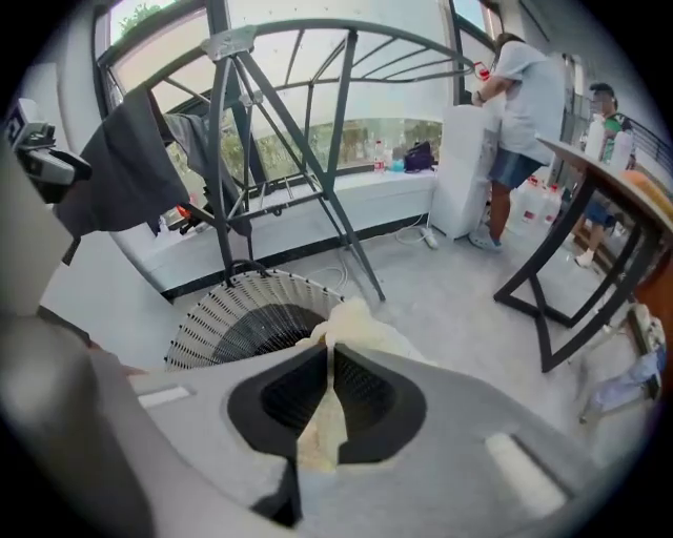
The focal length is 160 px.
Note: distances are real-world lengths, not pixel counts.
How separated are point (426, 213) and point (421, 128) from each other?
2.402 feet

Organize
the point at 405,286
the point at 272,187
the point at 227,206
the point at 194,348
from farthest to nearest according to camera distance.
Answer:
the point at 272,187 > the point at 405,286 > the point at 227,206 > the point at 194,348

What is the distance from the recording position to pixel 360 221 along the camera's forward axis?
992mm

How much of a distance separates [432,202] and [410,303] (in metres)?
0.809

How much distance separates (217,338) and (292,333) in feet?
0.844

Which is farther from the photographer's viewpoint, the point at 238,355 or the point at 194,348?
the point at 238,355

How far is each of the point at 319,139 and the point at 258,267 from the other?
1.017 m

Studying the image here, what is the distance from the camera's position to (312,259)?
1027 mm

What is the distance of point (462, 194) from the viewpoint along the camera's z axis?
0.762m

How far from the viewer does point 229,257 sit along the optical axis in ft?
1.151

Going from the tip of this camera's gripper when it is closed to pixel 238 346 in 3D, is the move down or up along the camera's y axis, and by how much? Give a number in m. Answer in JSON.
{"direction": "down", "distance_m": 0.219}

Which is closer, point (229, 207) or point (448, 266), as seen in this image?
point (229, 207)

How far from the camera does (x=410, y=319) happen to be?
64.8cm

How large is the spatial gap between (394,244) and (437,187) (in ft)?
1.693

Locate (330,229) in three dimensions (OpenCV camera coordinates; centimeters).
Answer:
(-1.9, -22.4, 97.3)

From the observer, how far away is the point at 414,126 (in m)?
0.944

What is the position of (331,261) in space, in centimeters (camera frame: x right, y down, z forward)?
(-1.2, -2.8, 98.9)

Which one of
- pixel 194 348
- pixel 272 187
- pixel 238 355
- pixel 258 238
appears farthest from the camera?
pixel 272 187

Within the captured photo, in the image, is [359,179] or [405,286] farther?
[359,179]

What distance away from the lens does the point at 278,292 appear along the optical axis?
1.408 ft

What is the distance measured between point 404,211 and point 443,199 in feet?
0.950

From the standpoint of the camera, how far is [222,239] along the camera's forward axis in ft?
1.043

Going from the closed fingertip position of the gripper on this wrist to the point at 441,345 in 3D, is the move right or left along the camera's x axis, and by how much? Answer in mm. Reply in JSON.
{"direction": "right", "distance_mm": 449}

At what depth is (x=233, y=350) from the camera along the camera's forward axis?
44.1cm

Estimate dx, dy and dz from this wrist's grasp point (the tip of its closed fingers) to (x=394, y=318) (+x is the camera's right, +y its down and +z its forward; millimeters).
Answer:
(281, 186, 560)

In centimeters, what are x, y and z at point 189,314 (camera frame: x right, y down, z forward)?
(-37.4, 12.8, 32.0)

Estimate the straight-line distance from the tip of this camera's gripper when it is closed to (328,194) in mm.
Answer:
322
